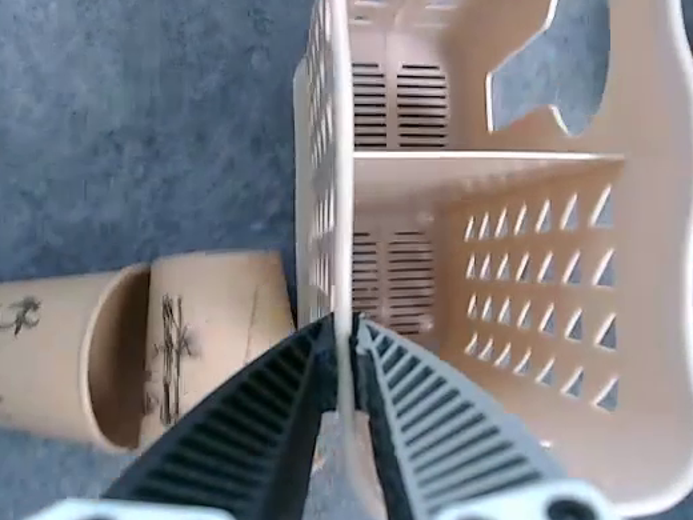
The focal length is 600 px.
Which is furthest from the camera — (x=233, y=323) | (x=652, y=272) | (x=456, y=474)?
(x=233, y=323)

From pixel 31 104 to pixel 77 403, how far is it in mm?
155

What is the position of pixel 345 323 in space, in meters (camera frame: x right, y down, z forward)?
(0.000, 0.014, 0.129)

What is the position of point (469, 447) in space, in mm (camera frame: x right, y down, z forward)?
(19, 28, 91)

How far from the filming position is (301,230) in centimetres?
26.3

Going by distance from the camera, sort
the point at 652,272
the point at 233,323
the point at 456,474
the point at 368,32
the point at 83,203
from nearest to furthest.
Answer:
the point at 456,474 → the point at 652,272 → the point at 233,323 → the point at 368,32 → the point at 83,203

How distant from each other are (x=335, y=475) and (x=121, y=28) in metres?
0.231

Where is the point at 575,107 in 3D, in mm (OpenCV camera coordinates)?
(104, -70, 269)

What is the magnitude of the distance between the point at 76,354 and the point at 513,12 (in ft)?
0.650

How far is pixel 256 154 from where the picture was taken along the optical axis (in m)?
0.283

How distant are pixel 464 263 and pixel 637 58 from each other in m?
0.112

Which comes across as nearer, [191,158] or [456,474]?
[456,474]

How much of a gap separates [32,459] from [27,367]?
0.302ft

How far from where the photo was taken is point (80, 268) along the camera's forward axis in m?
0.291

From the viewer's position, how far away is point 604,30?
0.268 metres

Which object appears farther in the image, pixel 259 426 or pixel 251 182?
pixel 251 182

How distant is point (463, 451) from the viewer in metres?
0.090

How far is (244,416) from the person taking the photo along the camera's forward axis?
0.101 meters

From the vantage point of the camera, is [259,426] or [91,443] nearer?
[259,426]

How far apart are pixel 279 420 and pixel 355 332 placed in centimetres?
3.2

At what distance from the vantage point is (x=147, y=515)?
7.6 centimetres

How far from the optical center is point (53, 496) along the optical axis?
0.292 meters

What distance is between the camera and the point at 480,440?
9.2 centimetres
